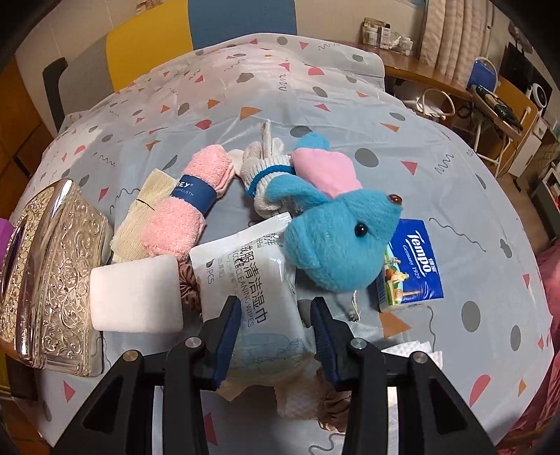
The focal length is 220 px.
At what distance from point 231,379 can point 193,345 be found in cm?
4.2

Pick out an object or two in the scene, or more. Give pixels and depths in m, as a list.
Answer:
- brown scrunchie (190,286): 0.153 m
- blue plush toy (335,241): 0.110 m
- wet-wipe pack (245,273): 0.125 m
- tissue packet (412,263): 0.136 m

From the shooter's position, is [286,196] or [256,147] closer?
[286,196]

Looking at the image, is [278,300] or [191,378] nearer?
[191,378]

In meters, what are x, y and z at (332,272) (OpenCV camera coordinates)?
(0.031, 0.015, 0.111)

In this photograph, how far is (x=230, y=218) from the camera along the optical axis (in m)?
0.198

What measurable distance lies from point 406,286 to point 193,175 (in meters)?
0.197

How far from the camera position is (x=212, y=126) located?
0.264m

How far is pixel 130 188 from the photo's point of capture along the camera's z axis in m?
0.225

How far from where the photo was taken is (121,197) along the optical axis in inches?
8.52

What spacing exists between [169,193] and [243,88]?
0.724ft

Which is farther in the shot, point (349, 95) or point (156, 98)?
point (156, 98)

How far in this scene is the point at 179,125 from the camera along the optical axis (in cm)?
29.2

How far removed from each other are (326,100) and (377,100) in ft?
0.391

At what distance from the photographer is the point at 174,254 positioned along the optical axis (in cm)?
15.8

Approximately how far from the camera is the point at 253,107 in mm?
253

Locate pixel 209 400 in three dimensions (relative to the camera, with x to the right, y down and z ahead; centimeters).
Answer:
(-4.8, 11.4, 12.3)

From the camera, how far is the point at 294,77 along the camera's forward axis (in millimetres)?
292
